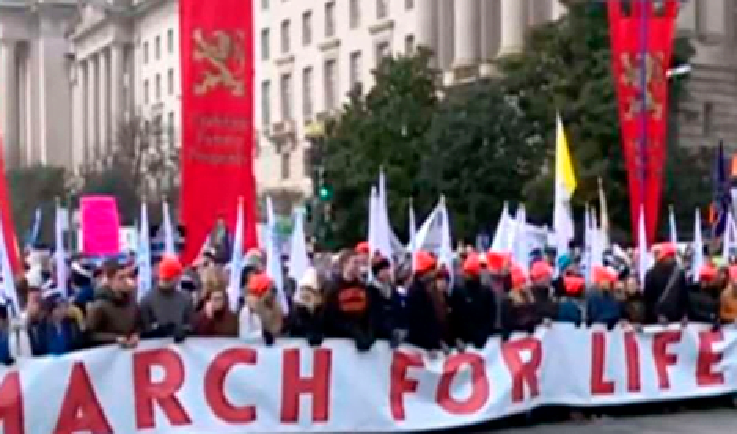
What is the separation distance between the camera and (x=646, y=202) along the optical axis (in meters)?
26.3

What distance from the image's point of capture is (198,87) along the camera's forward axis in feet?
54.4

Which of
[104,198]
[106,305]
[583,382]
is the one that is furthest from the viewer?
[104,198]

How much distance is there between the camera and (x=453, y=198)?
178 ft

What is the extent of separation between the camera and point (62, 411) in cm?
1228

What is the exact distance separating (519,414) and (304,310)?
2.52 meters

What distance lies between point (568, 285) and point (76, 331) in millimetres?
5495

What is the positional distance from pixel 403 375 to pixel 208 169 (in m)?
3.67

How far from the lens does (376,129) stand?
58.4 meters

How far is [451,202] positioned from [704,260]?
33159 millimetres

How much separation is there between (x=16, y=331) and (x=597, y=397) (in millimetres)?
5507

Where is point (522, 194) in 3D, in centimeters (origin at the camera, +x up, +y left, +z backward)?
(73, -491, -5203)

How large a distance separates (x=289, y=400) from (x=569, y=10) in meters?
40.0

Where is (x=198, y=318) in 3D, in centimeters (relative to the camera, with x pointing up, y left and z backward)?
(-83, 140, -1334)

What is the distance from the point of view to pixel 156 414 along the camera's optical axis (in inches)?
502

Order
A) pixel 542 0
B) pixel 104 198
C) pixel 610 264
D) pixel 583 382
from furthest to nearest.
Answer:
pixel 542 0
pixel 104 198
pixel 610 264
pixel 583 382

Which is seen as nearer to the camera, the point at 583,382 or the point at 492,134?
the point at 583,382

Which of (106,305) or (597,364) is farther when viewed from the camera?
(597,364)

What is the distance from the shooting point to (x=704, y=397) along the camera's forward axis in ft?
52.4

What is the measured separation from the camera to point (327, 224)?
54.5 m

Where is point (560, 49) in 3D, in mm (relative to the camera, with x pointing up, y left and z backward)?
(5352, -6127, -52147)

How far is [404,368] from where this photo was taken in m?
14.0

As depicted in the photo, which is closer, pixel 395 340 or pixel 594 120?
pixel 395 340
